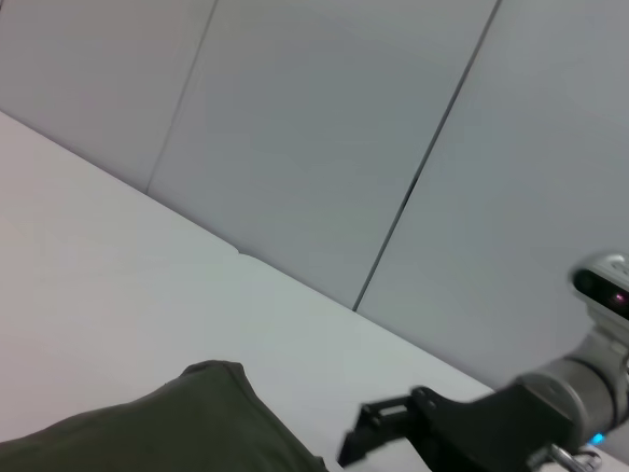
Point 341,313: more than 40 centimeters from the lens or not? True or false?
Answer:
true
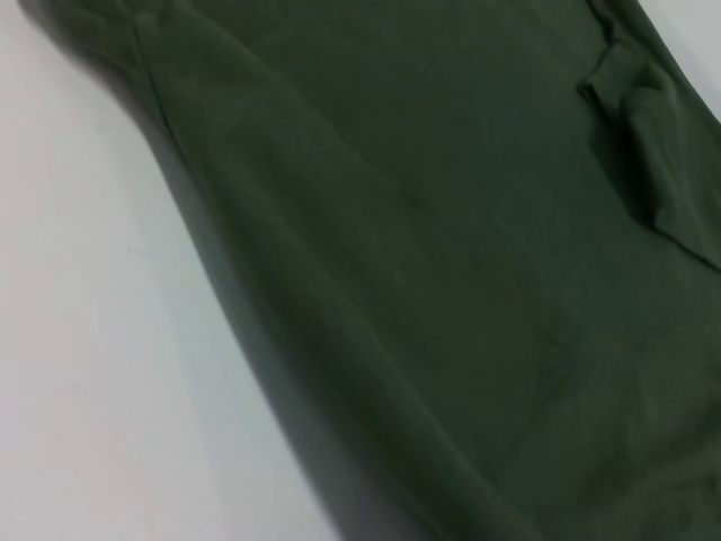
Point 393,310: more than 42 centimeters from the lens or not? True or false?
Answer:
false
